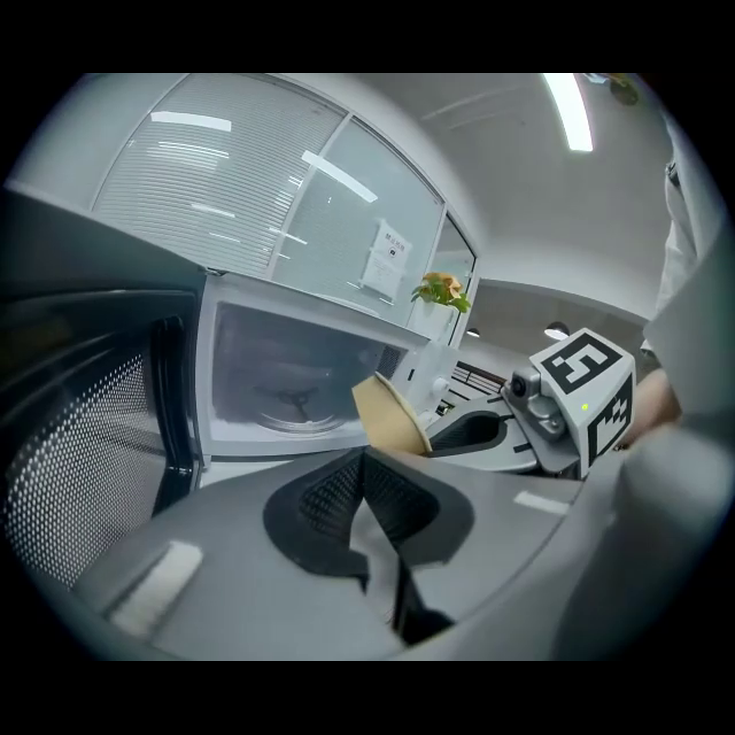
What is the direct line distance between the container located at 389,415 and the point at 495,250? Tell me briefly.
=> Estimated: 2.979 meters.
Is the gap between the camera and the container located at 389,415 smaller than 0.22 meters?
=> Yes.
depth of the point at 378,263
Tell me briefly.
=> Roughly 1.066 meters from the viewpoint.
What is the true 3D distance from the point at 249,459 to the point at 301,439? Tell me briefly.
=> Best guess: 0.089 meters.
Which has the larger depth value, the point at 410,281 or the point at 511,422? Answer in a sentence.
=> It would be the point at 410,281.
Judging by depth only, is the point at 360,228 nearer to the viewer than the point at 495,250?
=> Yes.
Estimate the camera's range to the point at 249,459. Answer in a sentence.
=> The camera is 0.220 meters from the point at 249,459.
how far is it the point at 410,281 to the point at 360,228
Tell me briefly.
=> Looks like 0.572 meters.
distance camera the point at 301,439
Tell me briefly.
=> Close to 0.251 meters.
